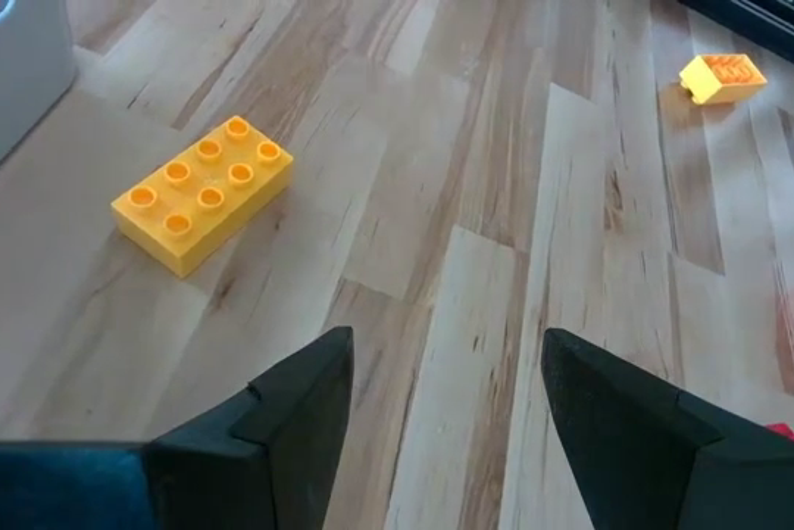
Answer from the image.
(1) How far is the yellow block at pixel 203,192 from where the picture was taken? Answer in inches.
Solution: 6.9 inches
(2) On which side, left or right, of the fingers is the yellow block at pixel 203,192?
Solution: left
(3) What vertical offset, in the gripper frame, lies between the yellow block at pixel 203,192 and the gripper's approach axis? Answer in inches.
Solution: 0.9 inches up
